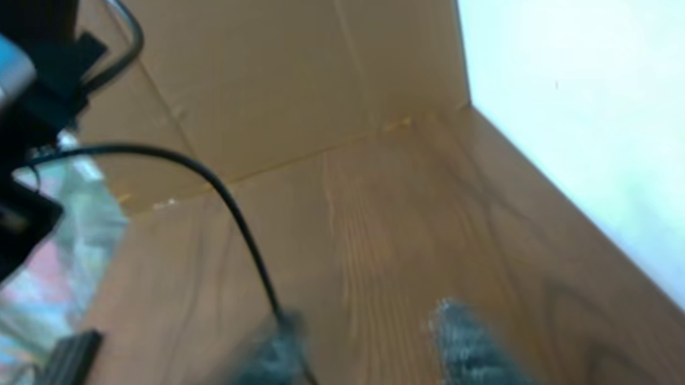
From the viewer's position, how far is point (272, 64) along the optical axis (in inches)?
32.90

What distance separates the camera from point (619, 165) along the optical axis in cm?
45.2

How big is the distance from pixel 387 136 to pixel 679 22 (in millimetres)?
615

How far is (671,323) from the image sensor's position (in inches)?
16.27

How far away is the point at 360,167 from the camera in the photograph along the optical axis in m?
0.84

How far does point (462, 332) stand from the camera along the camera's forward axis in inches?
3.02

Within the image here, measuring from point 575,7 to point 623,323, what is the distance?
0.35 meters

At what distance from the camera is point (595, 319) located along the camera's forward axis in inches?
17.44

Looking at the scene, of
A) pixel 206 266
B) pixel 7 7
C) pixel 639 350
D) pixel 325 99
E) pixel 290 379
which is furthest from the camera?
pixel 325 99

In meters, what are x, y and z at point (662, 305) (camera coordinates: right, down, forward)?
(0.344, 0.121, 0.431)

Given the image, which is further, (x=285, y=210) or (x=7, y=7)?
(x=285, y=210)

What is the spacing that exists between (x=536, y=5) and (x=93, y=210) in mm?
972

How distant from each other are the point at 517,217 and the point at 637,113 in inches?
9.27

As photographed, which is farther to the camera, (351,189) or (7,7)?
(351,189)

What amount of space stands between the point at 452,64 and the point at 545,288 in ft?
1.78

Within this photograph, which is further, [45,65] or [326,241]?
[326,241]

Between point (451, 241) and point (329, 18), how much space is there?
0.48m

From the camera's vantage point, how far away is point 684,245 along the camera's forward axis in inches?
15.28

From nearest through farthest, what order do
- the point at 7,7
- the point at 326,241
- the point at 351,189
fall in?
the point at 7,7 → the point at 326,241 → the point at 351,189

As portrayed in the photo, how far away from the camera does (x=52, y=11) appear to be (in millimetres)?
200

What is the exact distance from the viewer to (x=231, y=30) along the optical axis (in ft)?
2.61

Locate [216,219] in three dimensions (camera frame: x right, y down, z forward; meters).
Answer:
(-0.249, 0.054, 0.849)

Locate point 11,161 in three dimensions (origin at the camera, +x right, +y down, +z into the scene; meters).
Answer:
(-0.146, -0.014, 0.191)
